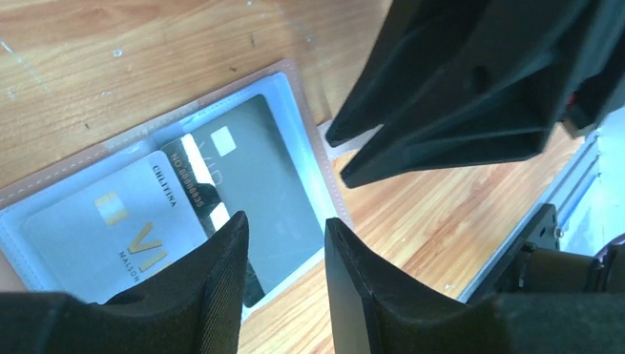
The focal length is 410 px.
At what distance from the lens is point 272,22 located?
203 millimetres

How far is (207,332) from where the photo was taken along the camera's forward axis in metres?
0.071

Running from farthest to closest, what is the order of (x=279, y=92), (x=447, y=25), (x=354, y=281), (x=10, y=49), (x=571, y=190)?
(x=571, y=190), (x=279, y=92), (x=447, y=25), (x=10, y=49), (x=354, y=281)

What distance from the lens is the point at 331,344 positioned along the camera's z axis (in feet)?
0.813

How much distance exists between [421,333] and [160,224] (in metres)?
0.135

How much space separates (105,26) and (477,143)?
155 mm

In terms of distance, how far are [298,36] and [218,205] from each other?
10.0 centimetres

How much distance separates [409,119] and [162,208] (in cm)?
10.0

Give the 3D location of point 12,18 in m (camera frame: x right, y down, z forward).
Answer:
(-0.100, -0.053, 0.130)

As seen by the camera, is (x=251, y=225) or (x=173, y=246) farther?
(x=251, y=225)

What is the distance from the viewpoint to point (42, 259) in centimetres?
13.2

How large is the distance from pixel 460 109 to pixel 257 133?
9.0 cm

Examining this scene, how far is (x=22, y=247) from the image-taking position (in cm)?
12.9

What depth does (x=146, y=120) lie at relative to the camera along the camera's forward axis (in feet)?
0.536

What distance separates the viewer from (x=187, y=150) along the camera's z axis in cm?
16.6

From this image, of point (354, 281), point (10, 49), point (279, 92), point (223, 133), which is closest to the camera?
point (354, 281)

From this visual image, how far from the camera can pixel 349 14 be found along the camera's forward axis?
0.241 meters

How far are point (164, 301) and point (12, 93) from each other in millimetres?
106

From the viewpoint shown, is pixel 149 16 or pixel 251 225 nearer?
pixel 149 16

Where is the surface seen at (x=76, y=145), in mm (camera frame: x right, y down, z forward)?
(-87, -12, 146)

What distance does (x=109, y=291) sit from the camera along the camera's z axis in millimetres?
147

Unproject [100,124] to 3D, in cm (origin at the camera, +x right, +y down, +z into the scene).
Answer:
(-8.1, -2.0, 15.2)

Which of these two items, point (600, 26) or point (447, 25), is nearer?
point (600, 26)
